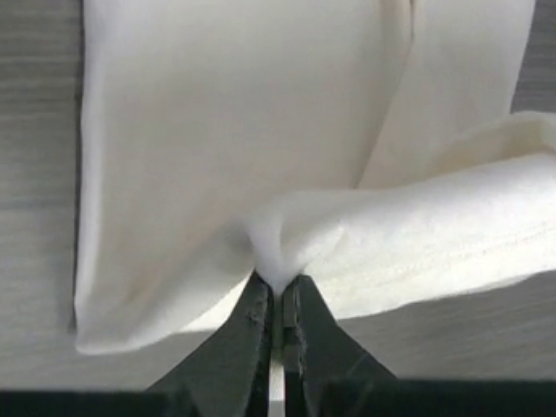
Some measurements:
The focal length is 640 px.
Operator: What's the spatial distance between the point at (489, 305) and the point at (82, 182) (cm)?
Robot: 27.3 centimeters
Operator: How much more distant than the point at (305, 250) is the point at (153, 166) (cm)?
Robot: 11.2 centimeters
Operator: the depth at the point at (342, 274) (cm)?
Robot: 16.3 centimeters
Operator: Which is closest to the camera between the point at (489, 305) and the point at (287, 210)?
Robot: the point at (287, 210)
Operator: How far does the camera sit from the point at (186, 229) (cm)?
Robot: 27.6 centimeters
Operator: camera to the point at (82, 182) distance pls
(Unit: cm)
Robot: 24.6 centimeters
Operator: Calculate the distance from the point at (305, 250) to the point at (186, 229). (Unit: cm)
Robot: 13.7 centimeters
